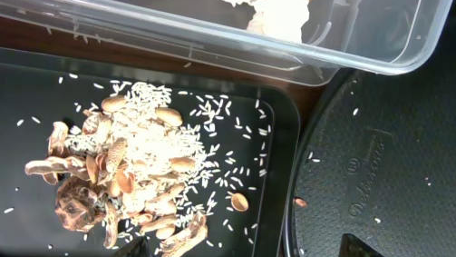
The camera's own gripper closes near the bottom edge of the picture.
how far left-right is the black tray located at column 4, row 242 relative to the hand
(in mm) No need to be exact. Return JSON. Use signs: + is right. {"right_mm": -195}
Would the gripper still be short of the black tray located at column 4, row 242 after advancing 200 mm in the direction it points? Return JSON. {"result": false}
